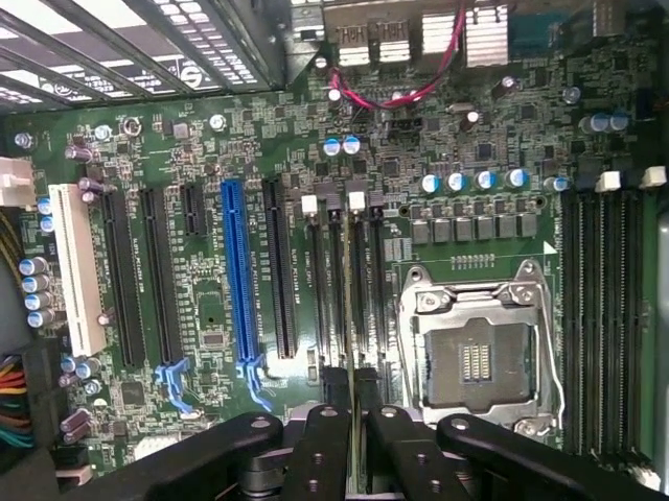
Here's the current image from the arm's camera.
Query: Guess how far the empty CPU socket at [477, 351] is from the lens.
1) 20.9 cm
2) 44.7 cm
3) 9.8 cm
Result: 1
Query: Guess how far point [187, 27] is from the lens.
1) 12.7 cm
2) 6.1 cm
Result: 1
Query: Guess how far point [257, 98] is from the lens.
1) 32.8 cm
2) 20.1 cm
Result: 2
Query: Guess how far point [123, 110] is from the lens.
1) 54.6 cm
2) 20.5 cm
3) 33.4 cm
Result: 2
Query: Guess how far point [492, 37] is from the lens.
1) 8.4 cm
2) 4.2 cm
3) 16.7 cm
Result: 3
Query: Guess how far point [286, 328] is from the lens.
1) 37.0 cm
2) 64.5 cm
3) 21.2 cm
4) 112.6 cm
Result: 3
